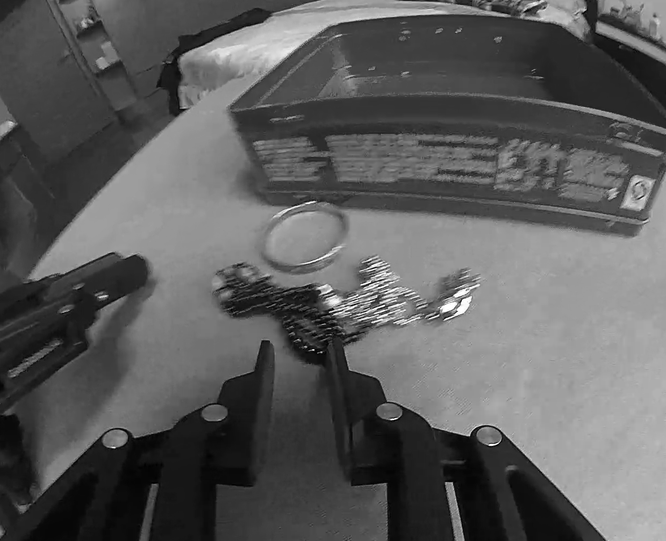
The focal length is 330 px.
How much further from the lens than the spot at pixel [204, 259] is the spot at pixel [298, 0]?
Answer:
239.0 cm.
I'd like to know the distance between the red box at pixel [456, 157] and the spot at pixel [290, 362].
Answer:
11.7 cm.
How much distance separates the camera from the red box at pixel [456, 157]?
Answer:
13.9 cm.
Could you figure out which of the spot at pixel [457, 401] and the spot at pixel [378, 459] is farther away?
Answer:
The spot at pixel [457, 401].
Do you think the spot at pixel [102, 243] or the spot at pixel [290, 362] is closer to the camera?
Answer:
The spot at pixel [290, 362].
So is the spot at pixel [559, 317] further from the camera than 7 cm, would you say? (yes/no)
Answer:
Yes.
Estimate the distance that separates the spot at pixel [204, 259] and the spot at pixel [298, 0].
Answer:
369.3 cm.
